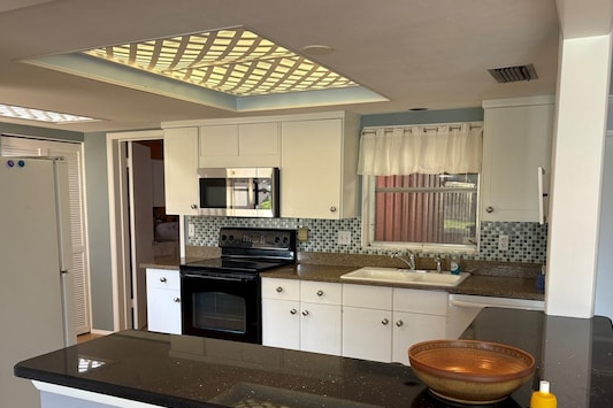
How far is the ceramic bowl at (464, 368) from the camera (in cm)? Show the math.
Endpoints: (408, 361), (534, 373)
Real span ~ 31.1 cm
Span in the image = sqrt((534 - 408)**2 + (373 - 361)**2) = 127 px
Focal length ~ 520 px
Distance from the camera = focal length * real span / span in the image = 520 * 31.1 / 127 = 127.3 cm
